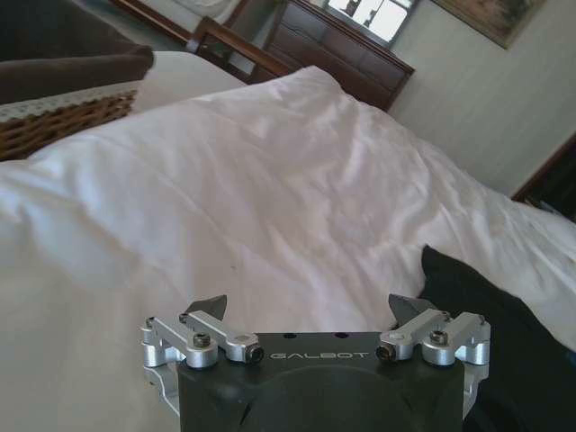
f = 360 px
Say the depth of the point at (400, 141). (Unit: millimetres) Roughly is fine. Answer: 1093 mm
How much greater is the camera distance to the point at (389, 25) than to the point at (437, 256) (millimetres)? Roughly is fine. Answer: 2540 mm
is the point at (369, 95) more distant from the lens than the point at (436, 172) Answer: yes
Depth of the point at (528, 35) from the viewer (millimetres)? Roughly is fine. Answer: 2869 mm
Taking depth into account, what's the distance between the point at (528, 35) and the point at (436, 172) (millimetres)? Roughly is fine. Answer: 2750 mm
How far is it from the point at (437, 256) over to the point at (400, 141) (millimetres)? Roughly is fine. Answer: 719 mm
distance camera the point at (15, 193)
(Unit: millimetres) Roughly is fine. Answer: 190 mm
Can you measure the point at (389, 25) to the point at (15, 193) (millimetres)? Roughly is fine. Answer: 3394 mm
